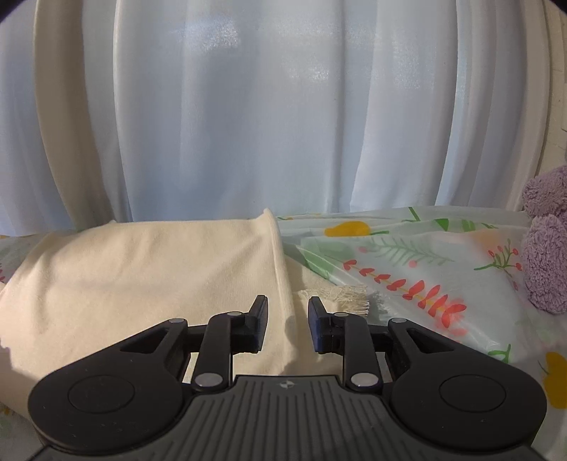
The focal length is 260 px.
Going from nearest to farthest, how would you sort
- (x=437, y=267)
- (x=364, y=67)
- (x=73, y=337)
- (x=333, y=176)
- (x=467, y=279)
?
1. (x=73, y=337)
2. (x=467, y=279)
3. (x=437, y=267)
4. (x=364, y=67)
5. (x=333, y=176)

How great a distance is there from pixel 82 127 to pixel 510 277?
609mm

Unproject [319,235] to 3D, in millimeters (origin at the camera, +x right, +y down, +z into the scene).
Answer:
(39, -7, 327)

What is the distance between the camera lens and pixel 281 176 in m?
0.377

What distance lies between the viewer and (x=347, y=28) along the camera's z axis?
0.815ft

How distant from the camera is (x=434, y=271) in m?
0.235

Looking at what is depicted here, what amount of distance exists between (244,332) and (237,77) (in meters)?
0.314

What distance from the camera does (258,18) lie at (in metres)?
0.239

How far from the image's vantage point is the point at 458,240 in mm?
267

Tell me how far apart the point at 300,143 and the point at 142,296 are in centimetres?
27.3

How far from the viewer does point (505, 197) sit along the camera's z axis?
0.410 m

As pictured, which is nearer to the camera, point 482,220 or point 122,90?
point 122,90

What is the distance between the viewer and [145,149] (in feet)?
1.068

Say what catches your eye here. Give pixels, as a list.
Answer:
- purple plush toy (546,244)

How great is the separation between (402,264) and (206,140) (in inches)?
11.54

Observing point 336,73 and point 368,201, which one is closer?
point 336,73

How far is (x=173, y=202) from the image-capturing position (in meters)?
0.384

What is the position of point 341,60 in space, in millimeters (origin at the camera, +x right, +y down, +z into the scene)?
(68, -229, 275)
